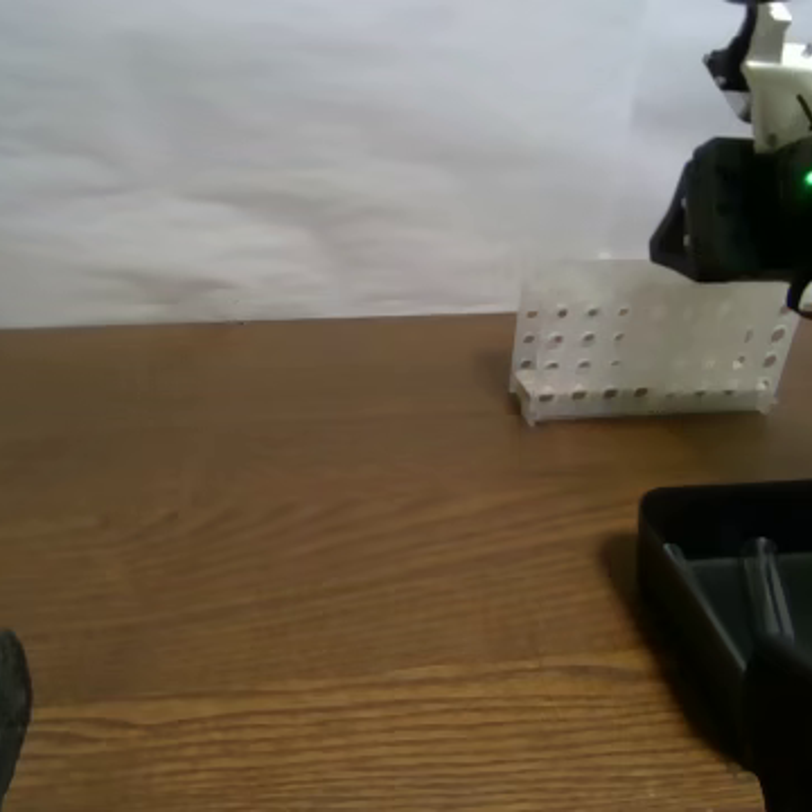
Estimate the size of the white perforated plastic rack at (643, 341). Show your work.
Actual size ≈ 18.7 cm
Edge pixels: (515, 344), (792, 330)
Size in pixels = sqrt((792 - 515)^2 + (344 - 330)^2) = 277 px
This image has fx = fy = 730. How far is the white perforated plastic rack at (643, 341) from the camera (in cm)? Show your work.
Depth = focal length * actual size / size in pixels = 730 * 18.7 / 277 = 49.3 cm
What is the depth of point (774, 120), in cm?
35.8
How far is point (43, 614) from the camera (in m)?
0.334
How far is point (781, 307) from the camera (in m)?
0.476
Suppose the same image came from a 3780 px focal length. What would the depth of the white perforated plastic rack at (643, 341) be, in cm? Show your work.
Depth = focal length * actual size / size in pixels = 3780 * 18.7 / 277 = 255.2 cm
